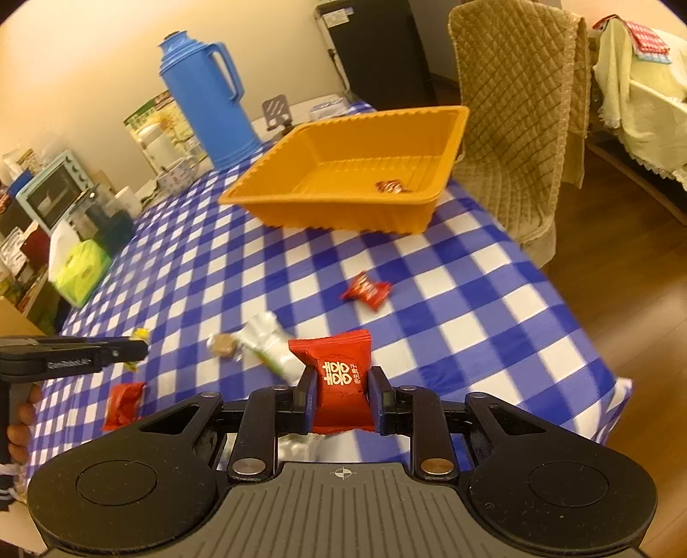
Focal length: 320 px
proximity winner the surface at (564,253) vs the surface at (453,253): The surface at (453,253).
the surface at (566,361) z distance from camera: 0.182 metres.
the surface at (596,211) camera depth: 1.130 metres.
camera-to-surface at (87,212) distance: 0.537 metres.
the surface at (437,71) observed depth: 2.762 metres.
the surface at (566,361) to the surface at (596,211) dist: 1.480 metres.
